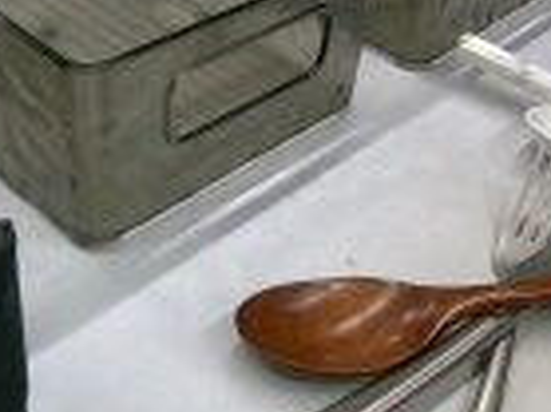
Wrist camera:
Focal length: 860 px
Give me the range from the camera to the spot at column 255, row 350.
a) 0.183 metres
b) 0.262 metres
b
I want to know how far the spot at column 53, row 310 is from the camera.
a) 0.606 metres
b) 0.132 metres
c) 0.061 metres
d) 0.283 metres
d
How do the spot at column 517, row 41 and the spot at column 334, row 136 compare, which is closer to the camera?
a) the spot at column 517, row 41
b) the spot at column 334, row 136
b
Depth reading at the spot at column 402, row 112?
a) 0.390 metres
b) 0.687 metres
a
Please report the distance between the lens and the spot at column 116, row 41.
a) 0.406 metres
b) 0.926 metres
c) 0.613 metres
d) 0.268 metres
a
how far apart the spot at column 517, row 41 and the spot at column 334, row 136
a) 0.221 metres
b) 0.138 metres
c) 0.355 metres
b
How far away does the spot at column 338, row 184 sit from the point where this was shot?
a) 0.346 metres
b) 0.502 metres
a
